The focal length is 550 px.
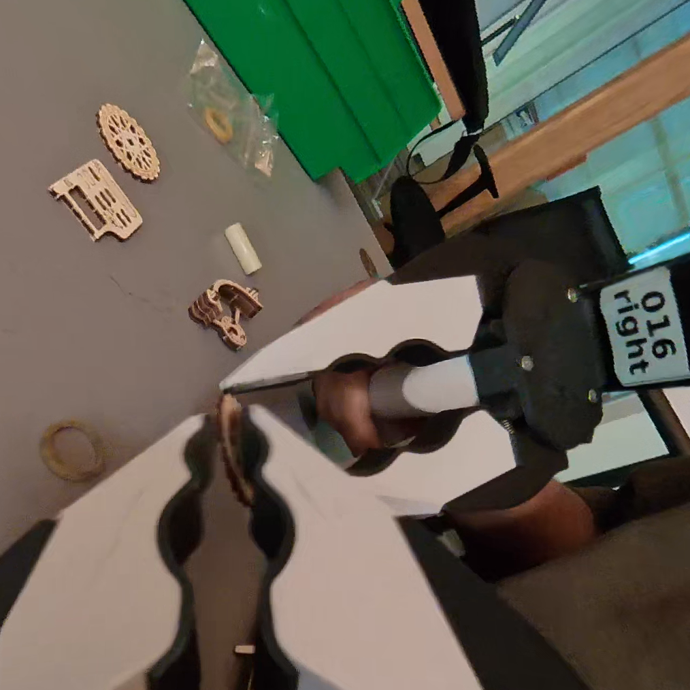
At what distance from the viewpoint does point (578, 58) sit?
6211 mm

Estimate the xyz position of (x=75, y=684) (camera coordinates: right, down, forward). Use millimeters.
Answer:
(-32, 41, 54)

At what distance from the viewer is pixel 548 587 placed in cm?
29.1

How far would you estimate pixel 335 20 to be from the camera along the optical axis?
1.319ft

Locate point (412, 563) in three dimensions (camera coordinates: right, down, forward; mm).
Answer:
(10, 35, 84)

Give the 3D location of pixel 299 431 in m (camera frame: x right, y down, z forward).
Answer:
(-0.024, 0.047, 0.277)

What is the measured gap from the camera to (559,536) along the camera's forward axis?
36.8 cm

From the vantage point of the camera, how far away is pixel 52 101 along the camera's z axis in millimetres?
216

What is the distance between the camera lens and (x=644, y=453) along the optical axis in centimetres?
129.4

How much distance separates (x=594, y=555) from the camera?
312mm

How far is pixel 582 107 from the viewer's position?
263.3 centimetres

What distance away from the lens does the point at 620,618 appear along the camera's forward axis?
26.7cm
